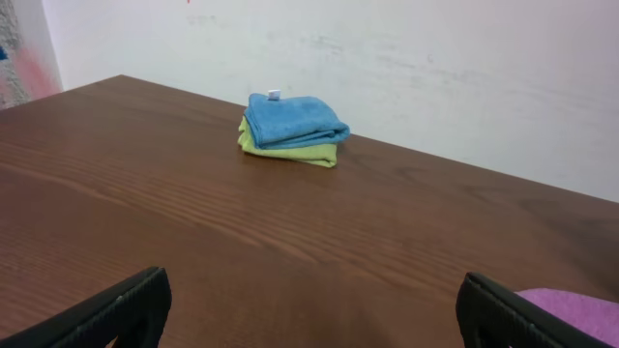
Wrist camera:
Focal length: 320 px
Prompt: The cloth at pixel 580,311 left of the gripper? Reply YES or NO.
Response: NO

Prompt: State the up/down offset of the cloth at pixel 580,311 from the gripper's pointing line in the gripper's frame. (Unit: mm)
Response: Down: 203 mm

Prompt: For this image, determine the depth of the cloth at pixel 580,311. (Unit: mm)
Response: ~328 mm

